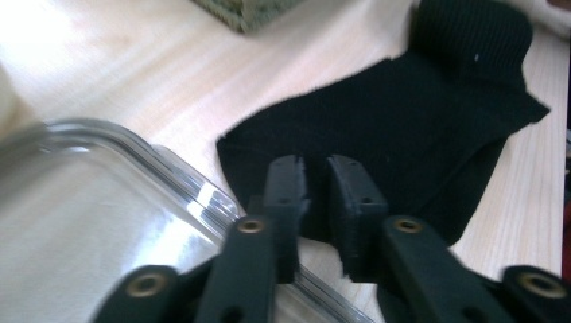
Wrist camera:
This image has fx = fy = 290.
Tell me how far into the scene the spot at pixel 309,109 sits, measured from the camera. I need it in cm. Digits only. 14.3
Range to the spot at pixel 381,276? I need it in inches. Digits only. 2.8
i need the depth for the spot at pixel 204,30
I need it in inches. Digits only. 6.2
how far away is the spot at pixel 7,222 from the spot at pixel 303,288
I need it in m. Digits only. 0.099
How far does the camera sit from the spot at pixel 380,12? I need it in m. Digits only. 0.216
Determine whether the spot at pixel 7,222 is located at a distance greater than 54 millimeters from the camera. Yep.
